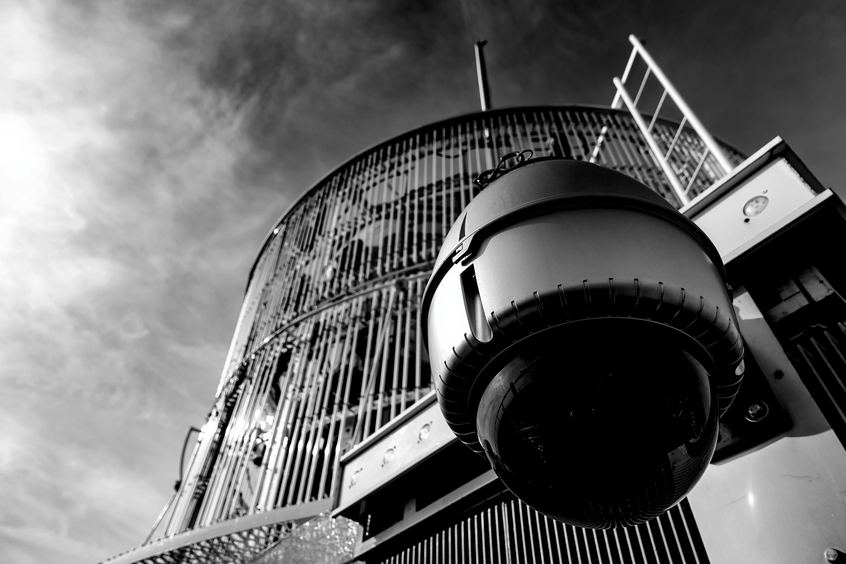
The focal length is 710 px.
[request] 3 in of clearance, enough for the tinted camera dome lens? Reply YES or NO.
[reply] NO.
[request] How wide is the dome security camera, so I know how far to open the claw?
[reply] It measures about 8.1 in.
[request] What is the distance between the tinted camera dome lens near (600, 425) and the dome security camera near (583, 341), measured point to point?
[reply] roughly 2.2 in
